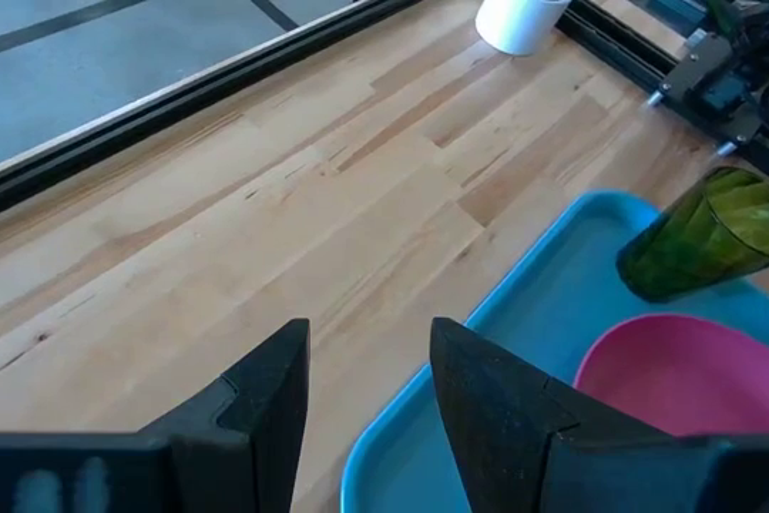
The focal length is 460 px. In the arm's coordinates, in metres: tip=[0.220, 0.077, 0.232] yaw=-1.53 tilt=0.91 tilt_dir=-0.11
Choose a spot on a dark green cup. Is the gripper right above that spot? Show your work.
Dark green cup: at (715, 240)
Spot straight below the gripper: (282, 472)
Gap right in the picture ≈ 0.326 m
Gap up in the picture ≈ 0.163 m
Picture right, in the arm's axes = (cos(yaw), sin(yaw)) = (cos(-1.53), sin(-1.53)) = (0.041, -0.999)
Picture up, in the arm's axes = (-sin(yaw), cos(yaw)) = (0.999, 0.041)
Move = gap right × picture right + gap up × picture up = 0.326 × (0.041, -0.999) + 0.163 × (0.999, 0.041) = (0.176, -0.319) m
Target = tip + move = (0.220, 0.077) + (0.176, -0.319) = (0.396, -0.242) m
Distance to move = √(0.176² + (-0.319)²) = 0.364 m
Lined up (within 0.02 m)? 0.364 ≥ 0.02, so no
